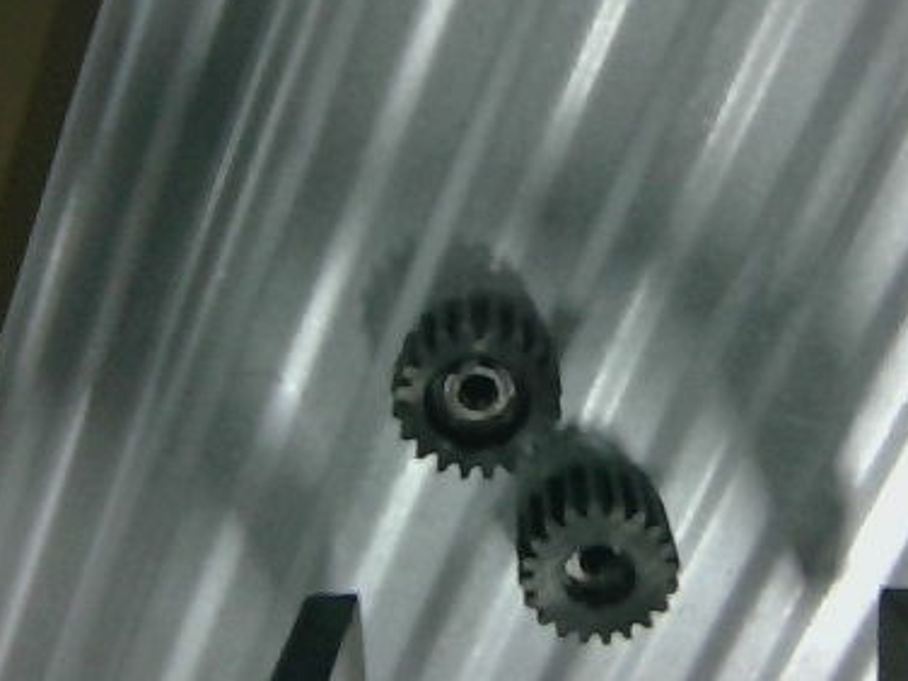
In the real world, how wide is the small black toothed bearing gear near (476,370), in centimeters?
I'd estimate 2.1 centimeters.

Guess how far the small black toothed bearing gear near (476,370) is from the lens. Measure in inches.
Roughly 5.6 inches from the viewpoint.

